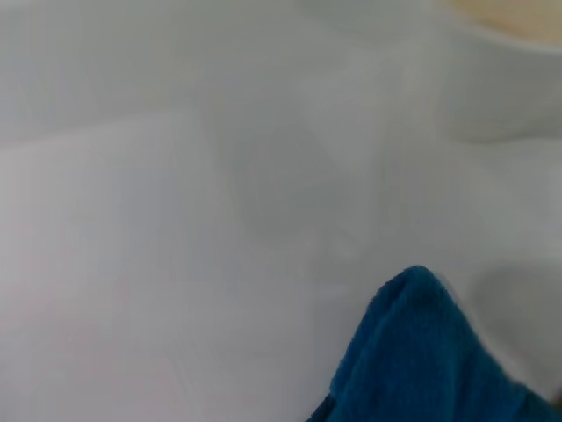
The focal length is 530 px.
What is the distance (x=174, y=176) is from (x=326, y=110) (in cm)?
7.9

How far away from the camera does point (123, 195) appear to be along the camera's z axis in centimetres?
25.3

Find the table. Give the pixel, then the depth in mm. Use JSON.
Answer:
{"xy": [176, 264], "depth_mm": 243}

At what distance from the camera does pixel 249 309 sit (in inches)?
9.33

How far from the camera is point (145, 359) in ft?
0.775

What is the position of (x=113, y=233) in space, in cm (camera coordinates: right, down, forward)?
(-8.1, 1.0, 24.9)

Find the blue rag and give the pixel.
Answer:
[421, 352]

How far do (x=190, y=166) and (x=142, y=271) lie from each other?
0.175 feet

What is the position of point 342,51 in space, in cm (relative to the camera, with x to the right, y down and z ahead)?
(2.7, -8.0, 26.4)

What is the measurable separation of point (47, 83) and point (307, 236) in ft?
0.512

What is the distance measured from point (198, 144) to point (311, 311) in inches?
3.77

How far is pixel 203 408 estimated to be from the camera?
0.232m

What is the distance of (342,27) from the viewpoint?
273 mm

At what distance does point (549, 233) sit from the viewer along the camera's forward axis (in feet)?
0.769

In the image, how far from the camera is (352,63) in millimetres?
259

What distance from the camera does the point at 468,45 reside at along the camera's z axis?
10.33 inches
